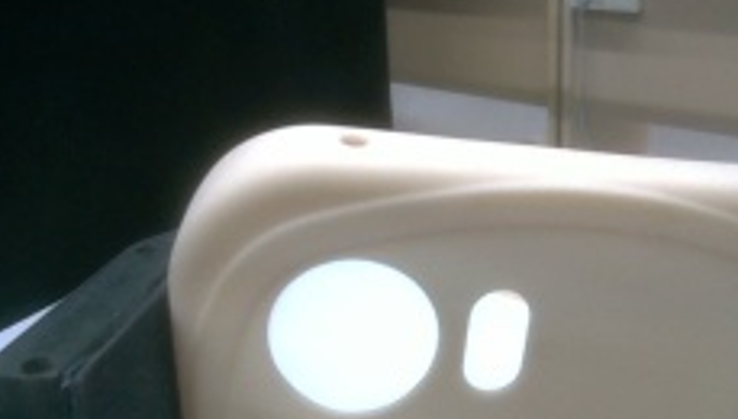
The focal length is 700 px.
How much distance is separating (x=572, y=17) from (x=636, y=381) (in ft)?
5.52

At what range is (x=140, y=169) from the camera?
137.5 cm

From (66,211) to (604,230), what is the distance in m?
1.30

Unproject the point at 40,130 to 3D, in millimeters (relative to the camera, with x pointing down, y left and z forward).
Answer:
(-127, 524, 1199)

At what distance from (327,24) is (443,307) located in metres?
1.45

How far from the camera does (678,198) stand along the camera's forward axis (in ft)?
0.23

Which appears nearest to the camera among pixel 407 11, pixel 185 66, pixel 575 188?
pixel 575 188

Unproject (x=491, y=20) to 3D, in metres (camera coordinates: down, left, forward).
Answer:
(-0.486, -0.318, 1.780)

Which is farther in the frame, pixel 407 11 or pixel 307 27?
pixel 407 11

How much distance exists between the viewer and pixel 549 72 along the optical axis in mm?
1735

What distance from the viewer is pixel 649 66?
1559 millimetres

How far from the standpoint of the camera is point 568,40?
5.419 ft

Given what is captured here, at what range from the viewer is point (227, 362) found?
0.08 meters

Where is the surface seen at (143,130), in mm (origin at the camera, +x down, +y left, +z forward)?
(-147, 414, 1365)

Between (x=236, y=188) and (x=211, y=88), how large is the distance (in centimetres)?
145.1

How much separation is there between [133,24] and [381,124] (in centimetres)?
50.9

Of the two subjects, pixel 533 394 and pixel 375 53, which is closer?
pixel 533 394

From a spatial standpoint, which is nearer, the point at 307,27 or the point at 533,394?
the point at 533,394

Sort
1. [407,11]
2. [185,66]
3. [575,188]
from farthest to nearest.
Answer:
[407,11] → [185,66] → [575,188]

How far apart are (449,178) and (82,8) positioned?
1.30 m

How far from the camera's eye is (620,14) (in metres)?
1.55

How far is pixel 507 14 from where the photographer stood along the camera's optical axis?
5.722 ft

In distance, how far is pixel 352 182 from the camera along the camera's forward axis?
7.3 cm
